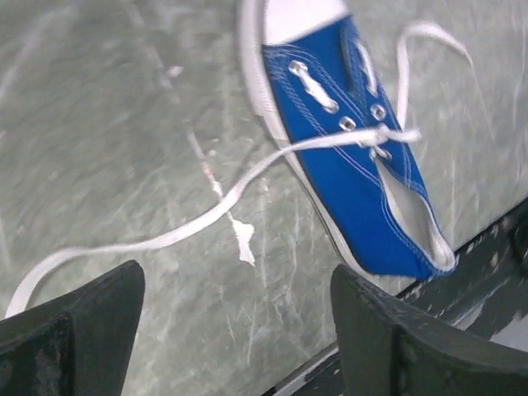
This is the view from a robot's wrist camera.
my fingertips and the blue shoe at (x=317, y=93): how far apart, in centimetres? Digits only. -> 16.5
